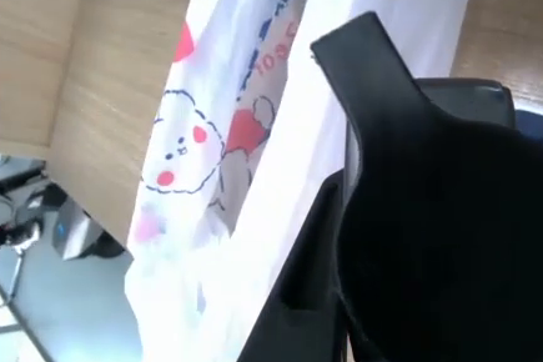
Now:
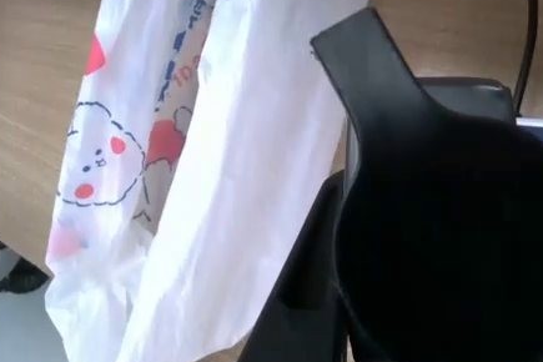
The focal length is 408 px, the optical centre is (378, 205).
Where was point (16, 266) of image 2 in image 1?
[103, 234]
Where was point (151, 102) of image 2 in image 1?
[234, 92]
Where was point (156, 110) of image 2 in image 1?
[238, 99]
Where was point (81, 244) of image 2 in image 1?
[160, 229]
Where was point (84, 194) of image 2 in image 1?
[165, 181]
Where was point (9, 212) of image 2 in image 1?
[100, 190]
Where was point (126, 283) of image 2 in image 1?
[199, 272]
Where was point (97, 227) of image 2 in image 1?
[176, 214]
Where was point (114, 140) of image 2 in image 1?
[196, 129]
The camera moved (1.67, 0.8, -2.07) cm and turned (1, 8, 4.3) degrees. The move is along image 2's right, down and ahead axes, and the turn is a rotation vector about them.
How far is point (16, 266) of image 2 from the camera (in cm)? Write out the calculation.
Same point in image 1: (103, 234)
Lens distortion: small
Without the rotation = (103, 234) rotated by (-1, -8, -4.3) degrees = (14, 270)
Disparity in y = 270 - 266 = 4 px, too small to triangulate
Depth by eye: about 150.0 cm
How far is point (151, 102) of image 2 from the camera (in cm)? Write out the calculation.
Same point in image 1: (234, 92)
Lens distortion: small
Without the rotation = (234, 92) rotated by (-1, -8, -4.3) degrees = (159, 107)
Disparity in x = 159 - 151 = 8 px, too small to triangulate
Depth by eye: about 27.9 cm
